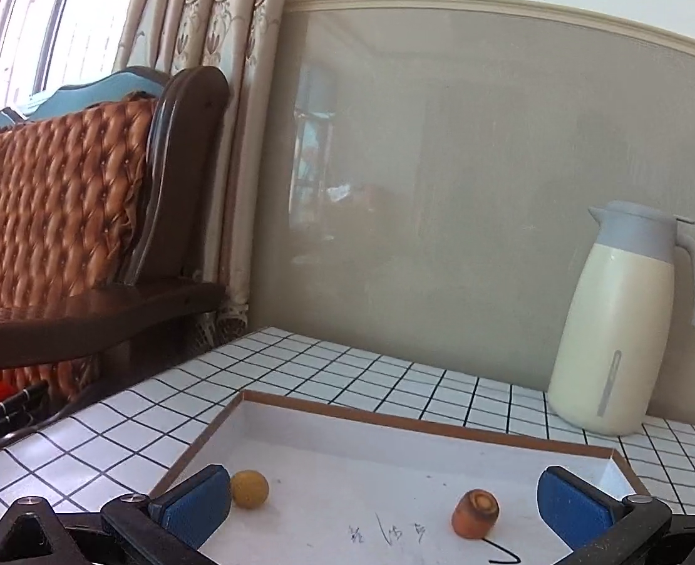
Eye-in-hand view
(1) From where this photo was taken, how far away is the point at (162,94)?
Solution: about 24.5 in
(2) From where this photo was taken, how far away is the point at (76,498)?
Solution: about 10.5 in
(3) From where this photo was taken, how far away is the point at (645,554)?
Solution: about 2.5 in
